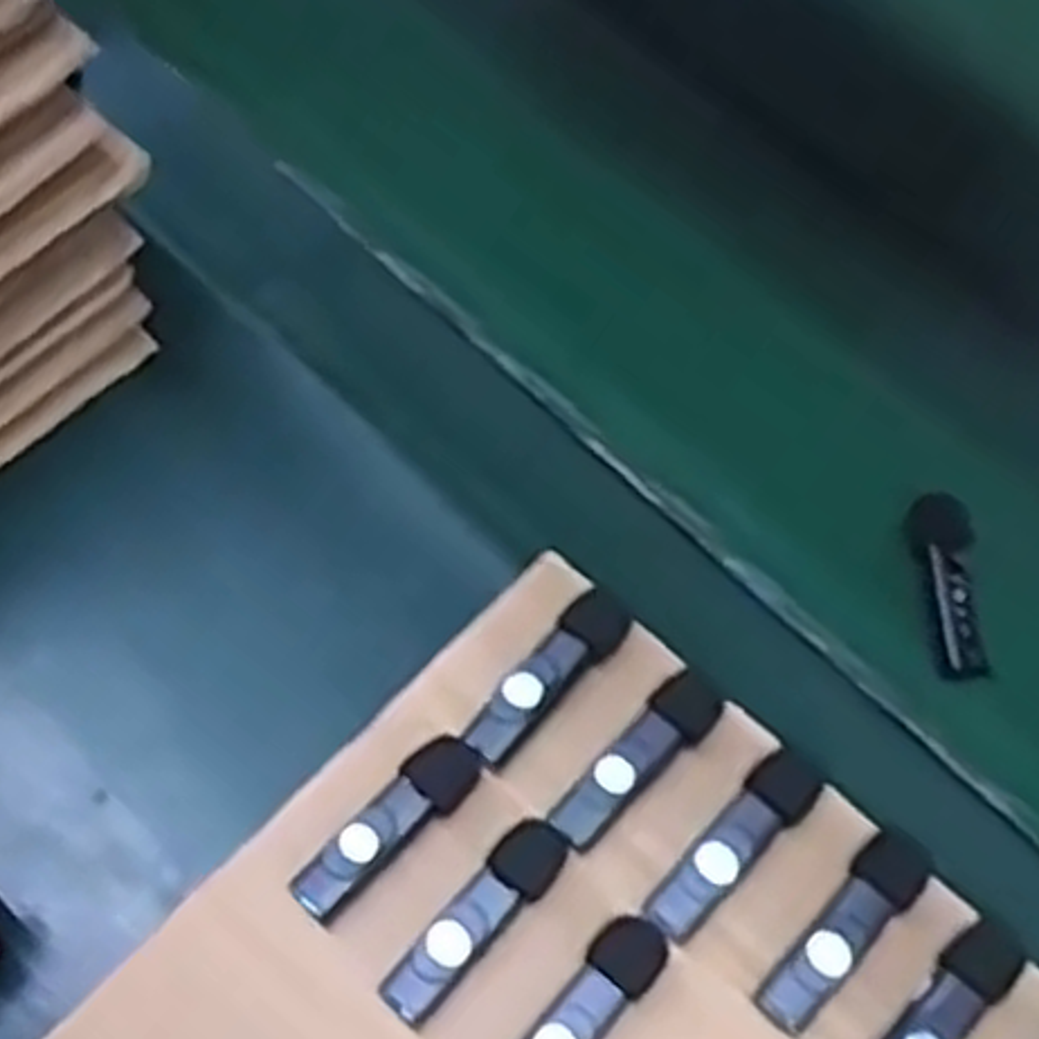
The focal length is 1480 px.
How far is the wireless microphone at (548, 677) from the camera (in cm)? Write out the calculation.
Edges: (618, 600), (473, 749)
Actual size across the view: about 6.0 cm
Size in pixels = sqrt((618 - 473)^2 + (749 - 600)^2) = 208 px
Distance = focal length * actual size / size in pixels = 1480 * 6.0 / 208 = 42.7 cm
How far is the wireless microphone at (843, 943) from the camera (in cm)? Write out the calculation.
Edges: (916, 842), (766, 1016)
Actual size across the view: about 6.2 cm
Size in pixels = sqrt((916 - 766)^2 + (1016 - 842)^2) = 230 px
Distance = focal length * actual size / size in pixels = 1480 * 6.2 / 230 = 39.9 cm
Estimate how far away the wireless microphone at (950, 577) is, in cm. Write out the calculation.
Edges: (929, 492), (975, 678)
Actual size across the view: about 6.6 cm
Size in pixels = sqrt((975 - 929)^2 + (678 - 492)^2) = 192 px
Distance = focal length * actual size / size in pixels = 1480 * 6.6 / 192 = 50.9 cm
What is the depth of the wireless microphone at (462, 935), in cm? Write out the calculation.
Edges: (555, 828), (396, 1014)
Actual size across the view: about 6.7 cm
Size in pixels = sqrt((555 - 396)^2 + (1014 - 828)^2) = 245 px
Distance = focal length * actual size / size in pixels = 1480 * 6.7 / 245 = 40.5 cm
